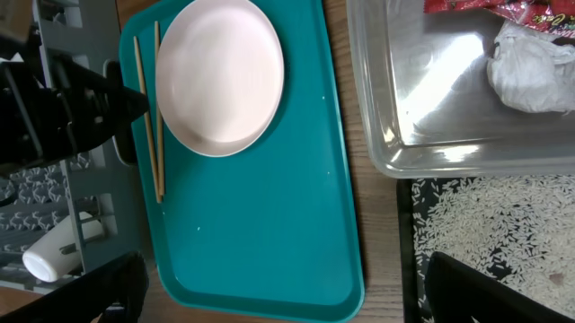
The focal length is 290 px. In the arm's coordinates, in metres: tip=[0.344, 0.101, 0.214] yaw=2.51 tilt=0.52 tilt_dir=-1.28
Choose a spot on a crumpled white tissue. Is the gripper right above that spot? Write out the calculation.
Crumpled white tissue: at (530, 67)
Going straight down, the gripper lands at: (375, 171)
Offset right in the picture ~ 0.107 m
Offset up in the picture ~ 0.089 m
Picture right, in the arm's axes = (cos(yaw), sin(yaw)) = (cos(2.51), sin(2.51)) = (-0.807, 0.590)
Picture up, in the arm's axes = (-sin(yaw), cos(yaw)) = (-0.590, -0.807)
Move = offset right * picture right + offset up * picture up = 0.107 * (-0.807, 0.590) + 0.089 * (-0.590, -0.807) = (-0.139, -0.009) m
Goal = tip + move = (0.344, 0.101) + (-0.139, -0.009) = (0.205, 0.092) m
Distance to move = sqrt((-0.139)**2 + (-0.009)**2) = 0.139 m
Lined up (within 0.02 m)? 0.139 >= 0.02, so no
